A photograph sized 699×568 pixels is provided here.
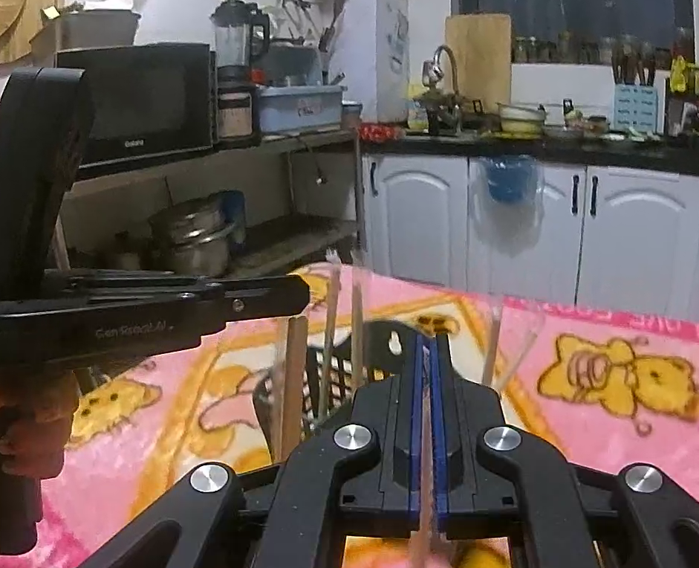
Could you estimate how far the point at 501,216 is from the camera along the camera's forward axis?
1483 mm

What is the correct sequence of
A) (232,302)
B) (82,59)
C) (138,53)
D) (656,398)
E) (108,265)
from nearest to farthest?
1. (232,302)
2. (656,398)
3. (82,59)
4. (138,53)
5. (108,265)

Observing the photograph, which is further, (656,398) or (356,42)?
(356,42)

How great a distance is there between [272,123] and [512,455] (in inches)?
56.33

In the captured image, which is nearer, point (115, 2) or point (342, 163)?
point (115, 2)

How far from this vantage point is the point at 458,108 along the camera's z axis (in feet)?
5.97

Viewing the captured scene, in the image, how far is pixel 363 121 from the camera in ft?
6.37

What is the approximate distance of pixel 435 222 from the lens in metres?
1.64

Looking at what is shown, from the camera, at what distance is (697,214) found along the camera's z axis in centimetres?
109.3

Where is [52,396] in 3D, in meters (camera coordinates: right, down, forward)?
(-0.119, 0.047, 0.149)

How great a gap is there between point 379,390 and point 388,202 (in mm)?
1648

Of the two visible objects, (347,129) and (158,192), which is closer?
(158,192)

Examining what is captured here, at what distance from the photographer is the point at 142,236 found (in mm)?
1273

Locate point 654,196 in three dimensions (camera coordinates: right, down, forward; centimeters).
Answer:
(93.6, -25.5, 116.0)

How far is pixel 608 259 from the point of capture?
1324mm

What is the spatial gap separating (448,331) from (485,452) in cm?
57.4

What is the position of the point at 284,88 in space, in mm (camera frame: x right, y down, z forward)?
(-224, -617, 1366)

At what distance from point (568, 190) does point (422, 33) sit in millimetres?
1153

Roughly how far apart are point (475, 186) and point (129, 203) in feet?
3.81

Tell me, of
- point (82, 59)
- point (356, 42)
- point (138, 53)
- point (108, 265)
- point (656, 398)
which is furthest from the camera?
point (356, 42)

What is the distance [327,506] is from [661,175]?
146.7 centimetres

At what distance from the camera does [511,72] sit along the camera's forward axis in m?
1.77

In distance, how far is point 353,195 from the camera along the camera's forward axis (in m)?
1.76
